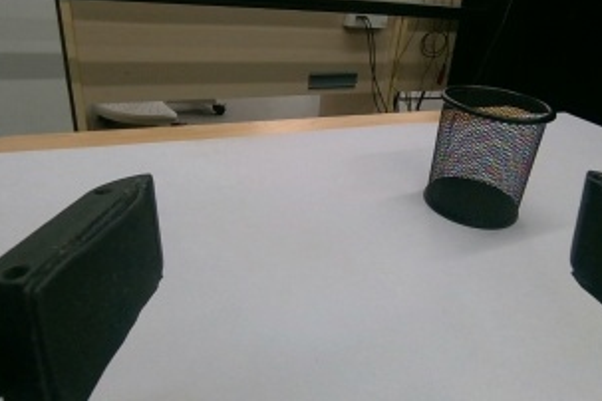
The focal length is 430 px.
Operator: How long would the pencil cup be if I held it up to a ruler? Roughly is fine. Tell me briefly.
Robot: My estimate is 5 inches.
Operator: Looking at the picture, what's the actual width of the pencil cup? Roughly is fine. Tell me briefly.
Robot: Somewhere near 3 inches.
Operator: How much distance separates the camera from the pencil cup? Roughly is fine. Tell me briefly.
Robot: That's 12 inches.
